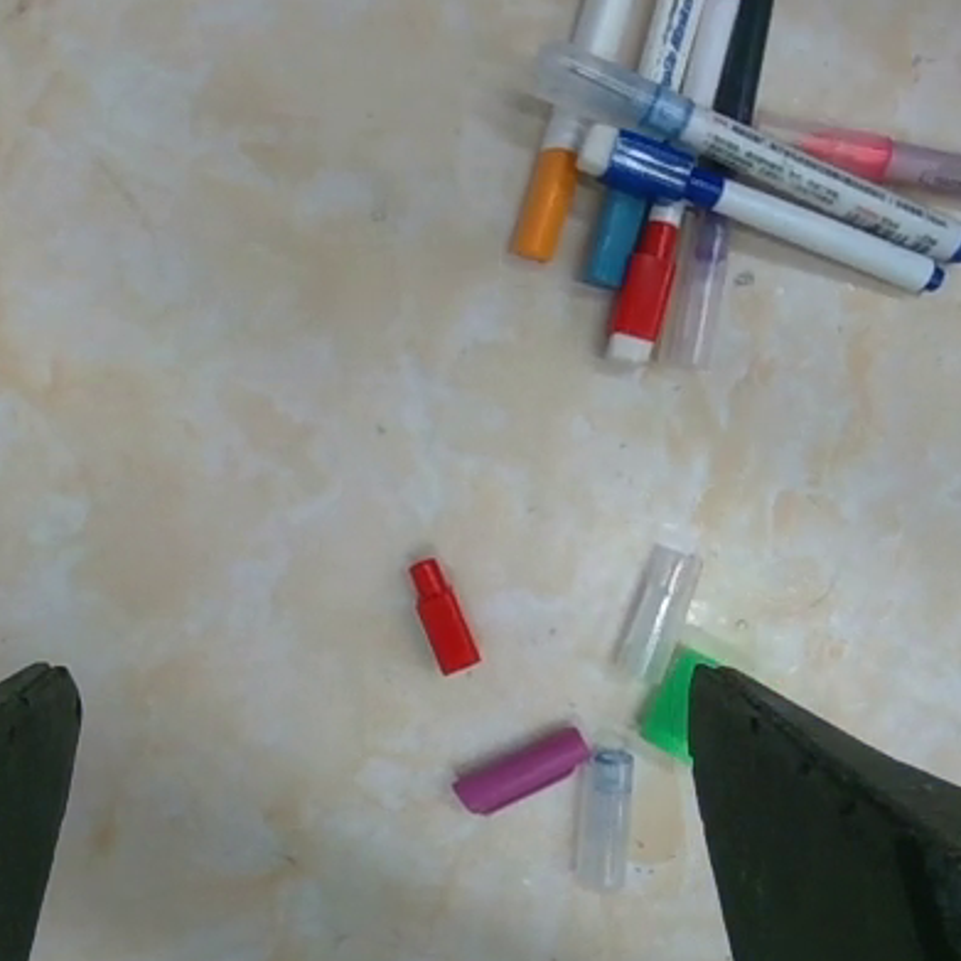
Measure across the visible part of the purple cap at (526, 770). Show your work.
Actual size ≈ 4.1 cm
Edge pixels: (463, 802), (584, 741)
Apparent size = sqrt((584 - 463)^2 + (802 - 741)^2) = 136 px
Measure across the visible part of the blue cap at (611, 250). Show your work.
Actual size ≈ 2.6 cm
Edge pixels: (601, 287), (628, 195)
Apparent size = sqrt((628 - 601)^2 + (287 - 195)^2) = 96 px
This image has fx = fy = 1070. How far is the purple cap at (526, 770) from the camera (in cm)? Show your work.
Distance = focal length * actual size / apparent size = 1070 * 4.1 / 136 = 32.3 cm
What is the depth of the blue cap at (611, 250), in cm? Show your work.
Distance = focal length * actual size / apparent size = 1070 * 2.6 / 96 = 29.0 cm
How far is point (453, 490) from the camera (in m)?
0.322
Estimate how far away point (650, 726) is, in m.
0.316
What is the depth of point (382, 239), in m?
0.316
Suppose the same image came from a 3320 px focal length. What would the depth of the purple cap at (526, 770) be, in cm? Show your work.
Distance = focal length * actual size / apparent size = 3320 * 4.1 / 136 = 100.1 cm
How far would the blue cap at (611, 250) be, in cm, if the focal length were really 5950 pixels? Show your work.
Distance = focal length * actual size / apparent size = 5950 * 2.6 / 96 = 161.1 cm
